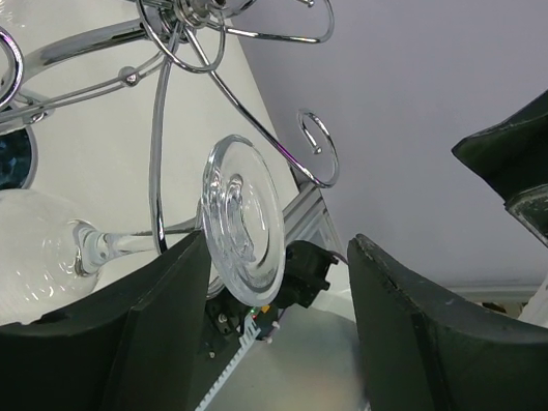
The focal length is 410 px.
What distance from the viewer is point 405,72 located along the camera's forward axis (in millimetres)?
679

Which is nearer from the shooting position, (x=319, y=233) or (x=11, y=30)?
(x=11, y=30)

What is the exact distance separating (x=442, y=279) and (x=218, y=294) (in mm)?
504

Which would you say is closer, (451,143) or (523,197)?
(523,197)

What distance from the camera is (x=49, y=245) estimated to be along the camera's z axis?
0.41 metres

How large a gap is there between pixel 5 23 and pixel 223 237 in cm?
42.6

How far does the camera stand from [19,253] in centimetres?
37.9

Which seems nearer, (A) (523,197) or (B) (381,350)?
(B) (381,350)

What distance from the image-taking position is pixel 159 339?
0.09m

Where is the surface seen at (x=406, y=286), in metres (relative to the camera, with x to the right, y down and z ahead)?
(0.031, 0.019, 0.094)

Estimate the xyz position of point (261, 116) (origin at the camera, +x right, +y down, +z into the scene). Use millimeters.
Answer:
(-24, -172, 775)

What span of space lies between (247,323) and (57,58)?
1.790 feet

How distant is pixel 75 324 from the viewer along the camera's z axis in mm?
69

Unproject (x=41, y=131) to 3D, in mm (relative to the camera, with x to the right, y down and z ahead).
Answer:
(-253, -80, 436)

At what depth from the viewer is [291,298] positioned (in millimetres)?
579

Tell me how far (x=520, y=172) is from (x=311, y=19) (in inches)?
20.86

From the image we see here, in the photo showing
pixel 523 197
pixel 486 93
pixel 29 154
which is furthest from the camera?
pixel 486 93

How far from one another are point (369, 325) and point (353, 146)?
0.72m

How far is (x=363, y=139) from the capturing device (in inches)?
30.79

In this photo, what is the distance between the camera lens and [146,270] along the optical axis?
10.5cm

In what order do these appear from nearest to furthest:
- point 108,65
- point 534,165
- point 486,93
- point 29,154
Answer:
point 534,165
point 29,154
point 108,65
point 486,93

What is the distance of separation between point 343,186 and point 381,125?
16.5 centimetres

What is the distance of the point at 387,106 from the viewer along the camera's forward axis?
2.372 feet
